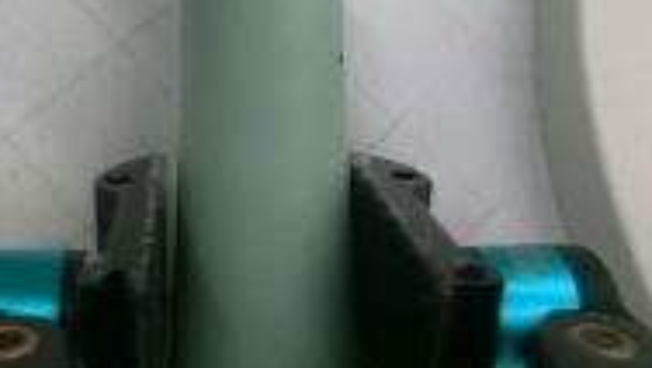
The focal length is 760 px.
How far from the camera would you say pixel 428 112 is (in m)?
0.125

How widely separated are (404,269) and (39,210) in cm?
5.8

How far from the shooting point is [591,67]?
12.0cm

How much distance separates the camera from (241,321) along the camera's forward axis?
79 millimetres

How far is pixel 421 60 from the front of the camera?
12.7cm

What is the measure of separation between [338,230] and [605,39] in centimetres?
6.0

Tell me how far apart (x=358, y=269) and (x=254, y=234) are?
0.013 m

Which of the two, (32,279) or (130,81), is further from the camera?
(130,81)

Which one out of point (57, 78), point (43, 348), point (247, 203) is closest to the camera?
point (43, 348)

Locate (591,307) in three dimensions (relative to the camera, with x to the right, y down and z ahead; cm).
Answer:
(2.5, 1.2, 7.8)

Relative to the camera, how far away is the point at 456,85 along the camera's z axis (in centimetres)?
12.7

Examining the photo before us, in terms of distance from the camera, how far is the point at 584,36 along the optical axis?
12.2 centimetres

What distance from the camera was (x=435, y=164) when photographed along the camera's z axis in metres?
0.122

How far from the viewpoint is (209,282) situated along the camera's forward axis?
8.1 centimetres

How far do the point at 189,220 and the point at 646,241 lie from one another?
0.065 m

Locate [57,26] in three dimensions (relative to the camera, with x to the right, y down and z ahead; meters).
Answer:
(-0.043, -0.025, 0.115)

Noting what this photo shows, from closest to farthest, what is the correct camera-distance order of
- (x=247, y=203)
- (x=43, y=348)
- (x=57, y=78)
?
(x=43, y=348), (x=247, y=203), (x=57, y=78)

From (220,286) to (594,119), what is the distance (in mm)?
65

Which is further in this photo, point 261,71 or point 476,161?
point 476,161

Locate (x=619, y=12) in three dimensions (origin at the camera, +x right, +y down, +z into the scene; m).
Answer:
(0.043, -0.026, 0.124)

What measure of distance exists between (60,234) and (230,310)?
0.040 metres

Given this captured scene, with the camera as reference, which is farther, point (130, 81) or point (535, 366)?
point (130, 81)

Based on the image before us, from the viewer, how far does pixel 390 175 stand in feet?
0.294
